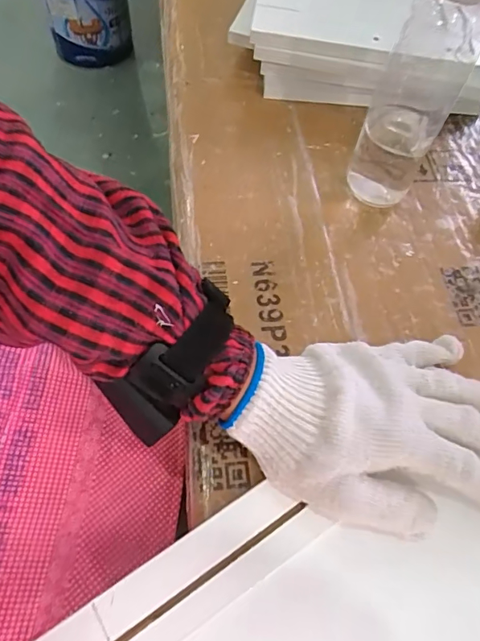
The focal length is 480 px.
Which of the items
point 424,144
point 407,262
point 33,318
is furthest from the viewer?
point 407,262

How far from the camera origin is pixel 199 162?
407mm

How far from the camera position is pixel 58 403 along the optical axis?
0.361 meters

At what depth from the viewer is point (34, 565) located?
0.326m

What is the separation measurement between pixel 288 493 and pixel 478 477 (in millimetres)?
104

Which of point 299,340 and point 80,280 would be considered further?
point 299,340

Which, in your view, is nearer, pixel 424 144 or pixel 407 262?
pixel 424 144

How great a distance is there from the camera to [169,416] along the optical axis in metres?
0.291

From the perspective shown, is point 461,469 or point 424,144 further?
point 424,144

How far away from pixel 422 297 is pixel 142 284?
221mm

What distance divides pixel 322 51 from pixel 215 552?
380mm

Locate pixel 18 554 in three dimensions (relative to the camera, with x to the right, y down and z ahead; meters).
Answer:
(-0.146, 0.153, 0.325)

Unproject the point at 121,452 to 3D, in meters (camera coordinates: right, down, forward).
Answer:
(-0.087, 0.096, 0.359)

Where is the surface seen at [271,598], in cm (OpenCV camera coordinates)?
(1.6, 14.4, 25.7)

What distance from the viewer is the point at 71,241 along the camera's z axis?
0.224 metres

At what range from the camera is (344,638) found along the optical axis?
25.3 centimetres

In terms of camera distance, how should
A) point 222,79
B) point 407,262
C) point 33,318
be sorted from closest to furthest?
1. point 33,318
2. point 407,262
3. point 222,79

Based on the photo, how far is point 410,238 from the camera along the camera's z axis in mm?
377

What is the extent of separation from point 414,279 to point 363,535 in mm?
186

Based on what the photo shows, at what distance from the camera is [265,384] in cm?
26.3

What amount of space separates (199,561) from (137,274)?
0.155 m

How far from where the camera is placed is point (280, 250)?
14.48 inches

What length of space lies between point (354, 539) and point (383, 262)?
197 mm
